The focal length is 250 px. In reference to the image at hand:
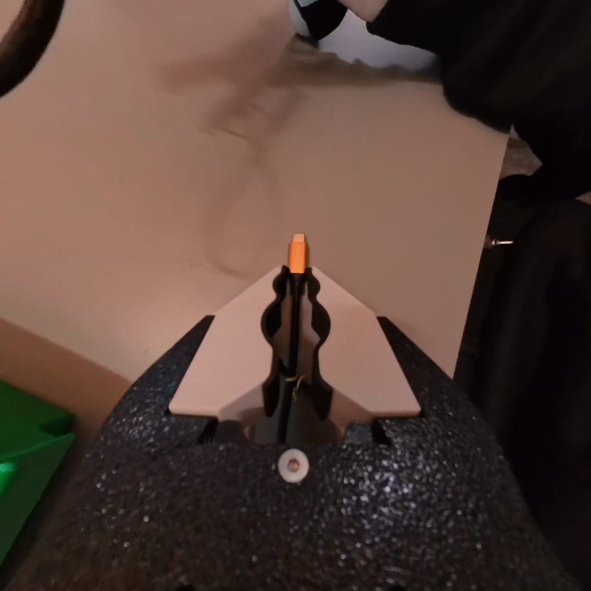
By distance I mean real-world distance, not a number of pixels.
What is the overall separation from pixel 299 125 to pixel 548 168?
236 millimetres

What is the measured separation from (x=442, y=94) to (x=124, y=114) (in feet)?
0.77

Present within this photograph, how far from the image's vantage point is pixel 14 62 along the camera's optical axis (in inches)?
2.40

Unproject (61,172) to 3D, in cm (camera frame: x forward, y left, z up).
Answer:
(15.7, 14.8, 7.8)

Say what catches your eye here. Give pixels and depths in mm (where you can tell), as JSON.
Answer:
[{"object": "black cable", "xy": [293, 323]}, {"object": "pale table", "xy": [128, 191], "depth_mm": 158}]

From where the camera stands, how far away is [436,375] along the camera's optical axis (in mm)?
73

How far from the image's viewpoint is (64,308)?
14.1 cm

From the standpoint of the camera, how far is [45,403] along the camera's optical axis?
13.0cm

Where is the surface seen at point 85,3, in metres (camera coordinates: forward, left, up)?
(0.183, 0.155, 0.215)

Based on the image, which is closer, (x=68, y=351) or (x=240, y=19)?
(x=68, y=351)

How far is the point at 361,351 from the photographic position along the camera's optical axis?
8.1cm

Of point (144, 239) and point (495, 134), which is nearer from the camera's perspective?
point (144, 239)

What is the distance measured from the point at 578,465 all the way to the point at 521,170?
280mm

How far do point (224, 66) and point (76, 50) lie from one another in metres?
0.10

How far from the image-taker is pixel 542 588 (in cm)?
3.8

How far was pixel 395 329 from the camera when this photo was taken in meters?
0.09

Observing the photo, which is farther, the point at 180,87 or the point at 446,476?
the point at 180,87

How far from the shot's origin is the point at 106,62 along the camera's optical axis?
175 millimetres
